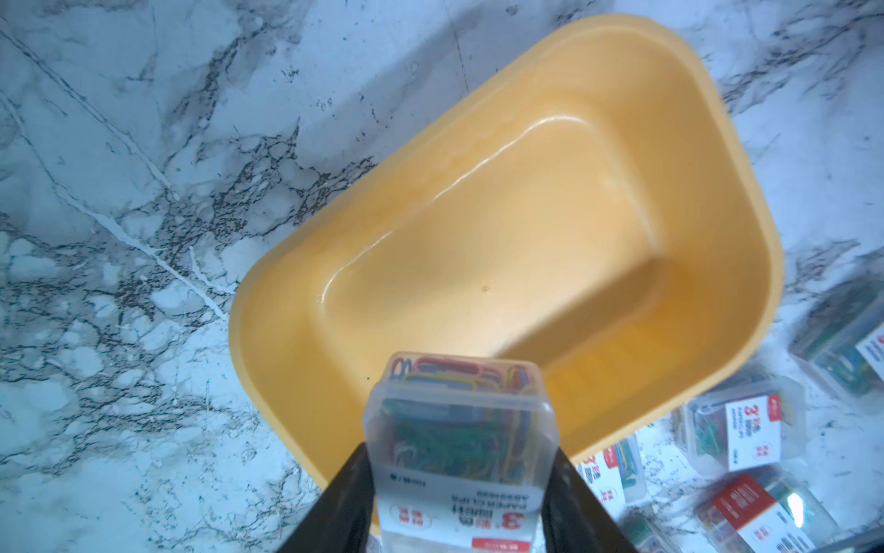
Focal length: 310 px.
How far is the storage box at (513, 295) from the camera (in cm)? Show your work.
Physical span ≈ 24.4 cm
Endpoints: (293, 455), (736, 134)
Span in pixels = √((736 − 293)² + (455 − 134)²) = 547 px
Distance = focal length × physical span ÷ span in pixels = 310 × 24.4 ÷ 547 = 13.8 cm
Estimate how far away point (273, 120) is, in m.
0.184
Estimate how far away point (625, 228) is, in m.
0.190
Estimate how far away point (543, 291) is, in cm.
19.9
